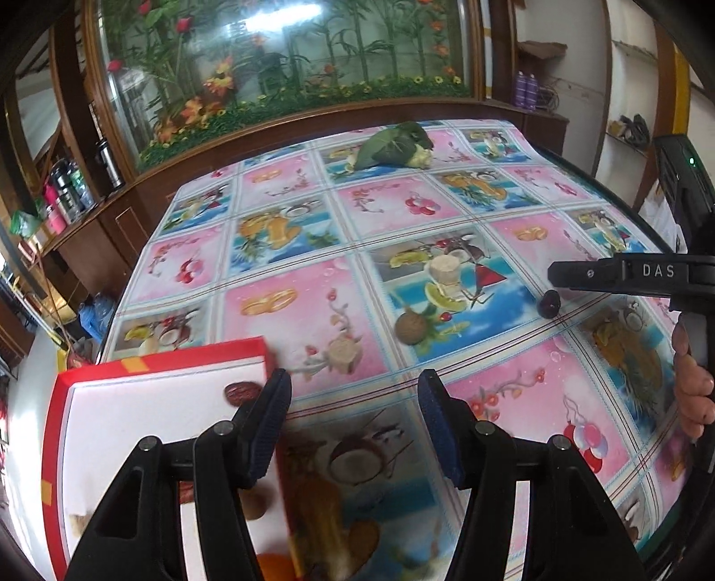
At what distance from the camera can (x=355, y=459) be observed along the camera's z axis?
144mm

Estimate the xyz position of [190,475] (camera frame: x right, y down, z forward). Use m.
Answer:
(-0.050, 0.053, 0.061)

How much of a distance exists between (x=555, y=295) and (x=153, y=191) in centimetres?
145.4

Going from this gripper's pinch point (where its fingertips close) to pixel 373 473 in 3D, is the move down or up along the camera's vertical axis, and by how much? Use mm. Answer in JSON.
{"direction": "down", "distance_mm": 64}

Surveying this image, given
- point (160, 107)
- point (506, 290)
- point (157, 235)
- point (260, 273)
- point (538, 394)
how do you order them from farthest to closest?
1. point (160, 107)
2. point (157, 235)
3. point (260, 273)
4. point (506, 290)
5. point (538, 394)

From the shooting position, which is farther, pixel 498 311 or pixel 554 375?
pixel 498 311

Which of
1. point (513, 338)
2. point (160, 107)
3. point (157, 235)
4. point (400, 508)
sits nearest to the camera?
point (400, 508)

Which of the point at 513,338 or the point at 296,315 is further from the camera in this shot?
the point at 296,315

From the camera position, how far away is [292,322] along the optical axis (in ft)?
0.71

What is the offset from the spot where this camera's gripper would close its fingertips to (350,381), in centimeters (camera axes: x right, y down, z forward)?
(-0.2, 1.7, 4.8)

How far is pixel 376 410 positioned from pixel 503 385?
8.7 centimetres

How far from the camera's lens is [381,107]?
0.99 meters

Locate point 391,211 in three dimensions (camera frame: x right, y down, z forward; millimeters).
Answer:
(42, -105, 306)

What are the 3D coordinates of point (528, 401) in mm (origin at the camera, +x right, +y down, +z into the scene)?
(116, 66, 149)

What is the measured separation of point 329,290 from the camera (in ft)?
0.77

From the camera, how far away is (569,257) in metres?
0.23

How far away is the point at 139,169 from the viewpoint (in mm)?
898

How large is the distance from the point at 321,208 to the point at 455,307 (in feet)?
0.69

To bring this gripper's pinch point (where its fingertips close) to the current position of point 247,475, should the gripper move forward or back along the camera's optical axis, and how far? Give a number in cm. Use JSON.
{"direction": "back", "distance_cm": 6.9}

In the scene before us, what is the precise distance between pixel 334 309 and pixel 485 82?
4.893 ft

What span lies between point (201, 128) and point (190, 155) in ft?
0.44

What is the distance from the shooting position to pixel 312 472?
0.14 m

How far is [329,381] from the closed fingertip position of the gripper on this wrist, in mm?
55

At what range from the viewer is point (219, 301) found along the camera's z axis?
0.797 ft

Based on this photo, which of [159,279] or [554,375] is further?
[159,279]

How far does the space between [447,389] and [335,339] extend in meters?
0.09

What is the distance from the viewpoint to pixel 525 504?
105 mm
